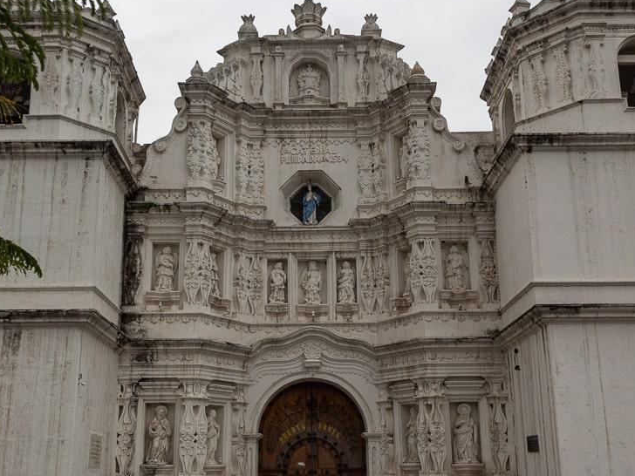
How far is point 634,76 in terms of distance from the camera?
18200 millimetres

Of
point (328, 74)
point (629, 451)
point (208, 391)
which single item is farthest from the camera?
point (328, 74)

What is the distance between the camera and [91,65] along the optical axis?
17871mm

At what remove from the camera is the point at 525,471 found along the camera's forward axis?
54.3 ft

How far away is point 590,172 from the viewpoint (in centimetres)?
1646

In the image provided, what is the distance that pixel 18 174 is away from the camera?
54.9ft

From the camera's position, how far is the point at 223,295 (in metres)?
19.2

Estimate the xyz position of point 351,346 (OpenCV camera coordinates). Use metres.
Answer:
(0.83, 2.63, 19.10)

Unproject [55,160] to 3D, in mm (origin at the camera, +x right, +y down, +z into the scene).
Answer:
(-5573, -1640, 16809)

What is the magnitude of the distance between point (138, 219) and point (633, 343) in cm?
1139

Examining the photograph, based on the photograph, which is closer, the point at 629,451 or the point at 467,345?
the point at 629,451

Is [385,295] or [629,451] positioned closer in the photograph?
[629,451]

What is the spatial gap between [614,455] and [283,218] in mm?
9717

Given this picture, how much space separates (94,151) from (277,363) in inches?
259

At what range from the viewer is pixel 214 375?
18.1 m

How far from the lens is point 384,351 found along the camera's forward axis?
62.0 feet

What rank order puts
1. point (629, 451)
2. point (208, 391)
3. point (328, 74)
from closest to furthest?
point (629, 451) → point (208, 391) → point (328, 74)

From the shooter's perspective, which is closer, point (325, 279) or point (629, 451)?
point (629, 451)

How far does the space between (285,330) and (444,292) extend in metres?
3.97

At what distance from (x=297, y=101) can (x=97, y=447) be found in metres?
10.2

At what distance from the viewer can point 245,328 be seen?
63.3ft

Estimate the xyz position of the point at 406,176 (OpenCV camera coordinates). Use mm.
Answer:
(2231, -1534, 19798)

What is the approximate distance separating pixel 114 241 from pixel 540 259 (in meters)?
9.35
